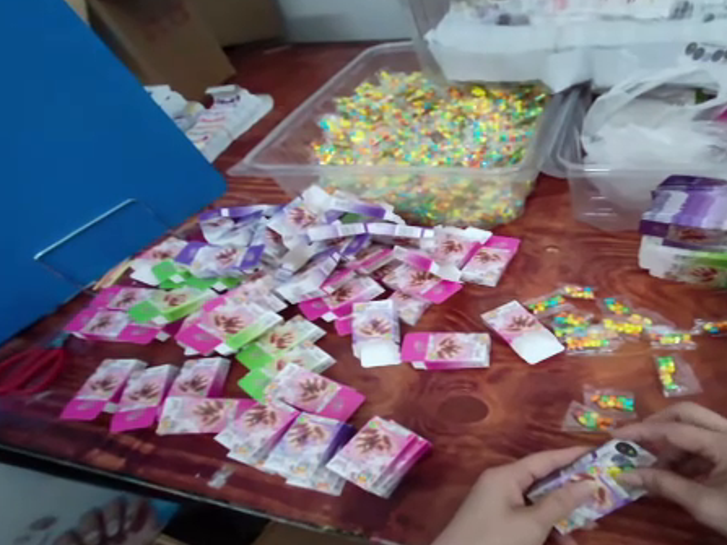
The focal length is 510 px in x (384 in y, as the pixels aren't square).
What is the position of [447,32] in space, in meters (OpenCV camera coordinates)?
(0.103, -0.367, 0.608)

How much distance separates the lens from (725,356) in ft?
1.261

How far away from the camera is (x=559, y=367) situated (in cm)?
43.2

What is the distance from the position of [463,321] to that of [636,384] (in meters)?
0.185

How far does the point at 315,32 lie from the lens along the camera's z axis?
1.392 metres

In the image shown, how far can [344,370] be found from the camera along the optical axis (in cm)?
51.6

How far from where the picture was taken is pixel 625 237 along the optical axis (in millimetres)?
533

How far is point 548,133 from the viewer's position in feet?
1.723

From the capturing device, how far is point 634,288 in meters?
0.475

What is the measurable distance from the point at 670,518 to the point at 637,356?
169mm

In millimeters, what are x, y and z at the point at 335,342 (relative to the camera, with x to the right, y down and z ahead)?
(-23, 97, 540)

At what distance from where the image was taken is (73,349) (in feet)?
2.204

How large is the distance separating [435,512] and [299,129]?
0.604m

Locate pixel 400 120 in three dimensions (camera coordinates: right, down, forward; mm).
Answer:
(57, -262, 693)

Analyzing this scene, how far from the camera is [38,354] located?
67.0 centimetres
